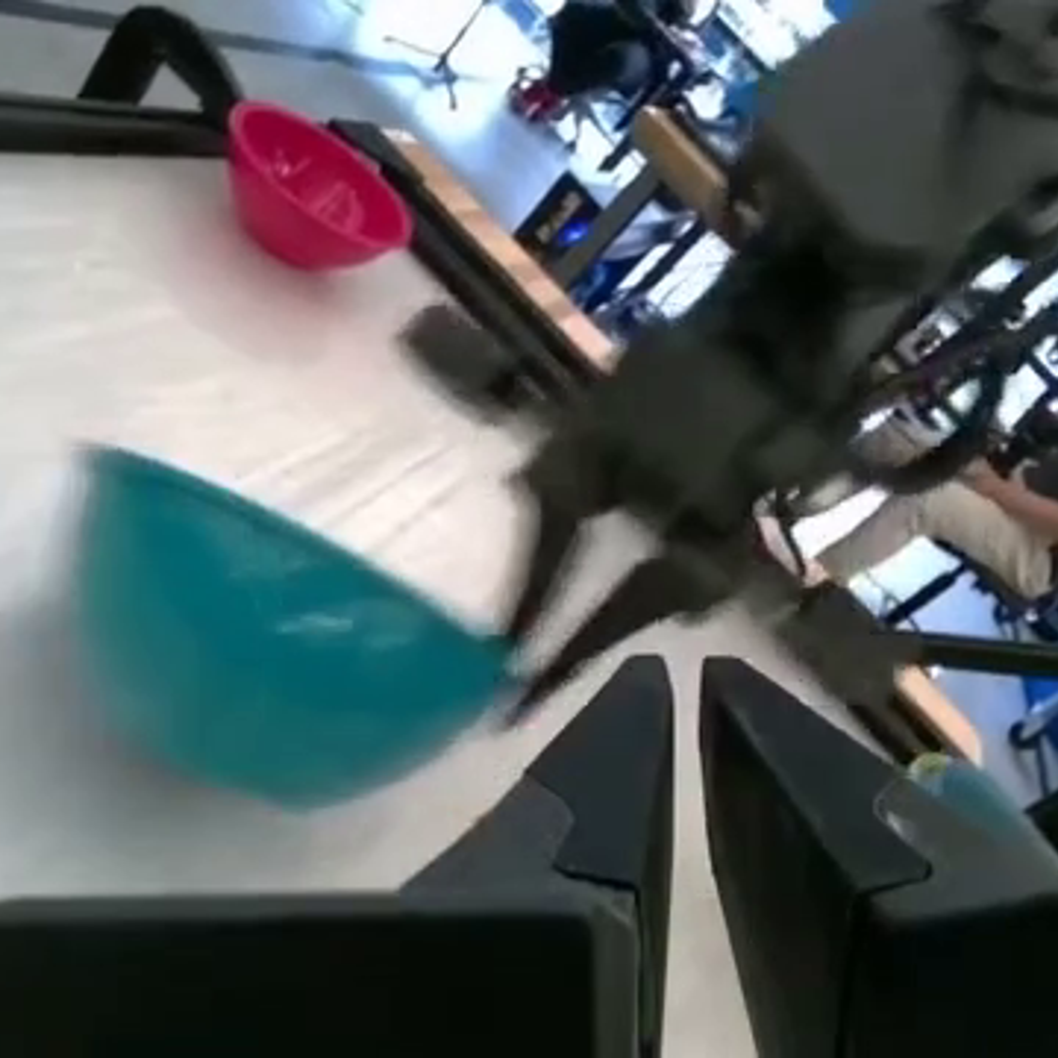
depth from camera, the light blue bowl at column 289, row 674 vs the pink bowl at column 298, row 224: closer
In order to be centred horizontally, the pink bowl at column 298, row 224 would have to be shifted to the right.
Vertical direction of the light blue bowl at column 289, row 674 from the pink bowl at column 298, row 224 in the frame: down
